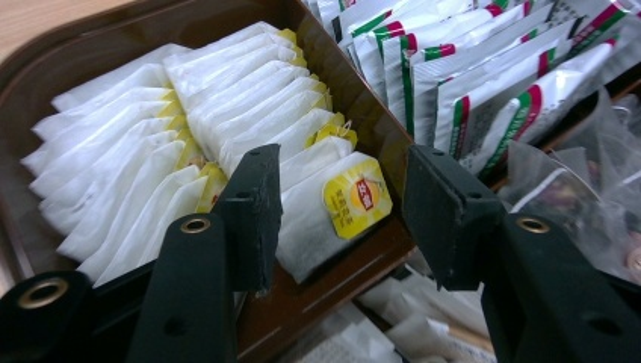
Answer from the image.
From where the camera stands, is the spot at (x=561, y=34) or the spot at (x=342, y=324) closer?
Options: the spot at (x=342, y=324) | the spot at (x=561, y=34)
the spot at (x=342, y=324)

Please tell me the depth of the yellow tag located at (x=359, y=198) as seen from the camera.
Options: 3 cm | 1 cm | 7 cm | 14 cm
14 cm

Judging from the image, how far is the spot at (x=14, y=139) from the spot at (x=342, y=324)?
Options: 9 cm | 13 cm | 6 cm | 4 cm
13 cm

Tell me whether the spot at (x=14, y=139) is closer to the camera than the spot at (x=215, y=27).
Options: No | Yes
Yes

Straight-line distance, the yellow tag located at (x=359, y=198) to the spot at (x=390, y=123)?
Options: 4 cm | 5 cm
4 cm

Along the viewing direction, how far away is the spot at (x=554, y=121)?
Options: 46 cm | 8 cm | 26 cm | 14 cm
14 cm

